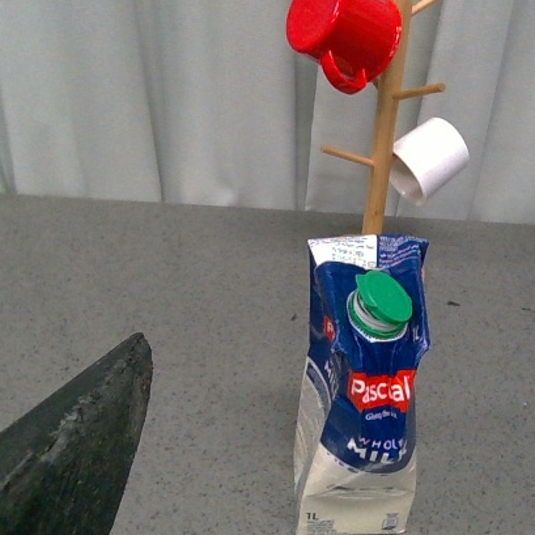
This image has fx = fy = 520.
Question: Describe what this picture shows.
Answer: A milk carton stands on a speckled grey surface in front of a wooden rack holding a red mug and a white mug, with a pale curtain behind and a dark gripper finger at the lower left.

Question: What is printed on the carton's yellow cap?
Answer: The cap is green, with no readable print.

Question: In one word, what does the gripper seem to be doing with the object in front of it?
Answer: Grasping

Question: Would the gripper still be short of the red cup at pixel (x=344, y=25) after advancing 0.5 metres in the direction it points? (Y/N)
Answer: N.

